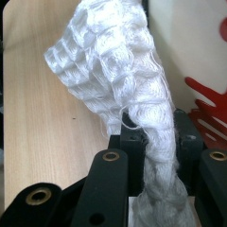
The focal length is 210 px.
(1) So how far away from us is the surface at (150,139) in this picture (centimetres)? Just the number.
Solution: 8.0
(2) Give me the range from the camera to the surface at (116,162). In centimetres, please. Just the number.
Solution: 6.8
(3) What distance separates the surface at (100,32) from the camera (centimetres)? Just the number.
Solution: 8.5
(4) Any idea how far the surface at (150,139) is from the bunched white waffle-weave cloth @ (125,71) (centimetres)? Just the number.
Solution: 2.8
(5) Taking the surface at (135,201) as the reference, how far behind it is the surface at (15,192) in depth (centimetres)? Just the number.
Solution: 9.9
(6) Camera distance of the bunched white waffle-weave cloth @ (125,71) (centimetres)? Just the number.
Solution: 8.1
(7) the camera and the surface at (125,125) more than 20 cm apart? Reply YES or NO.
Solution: NO.
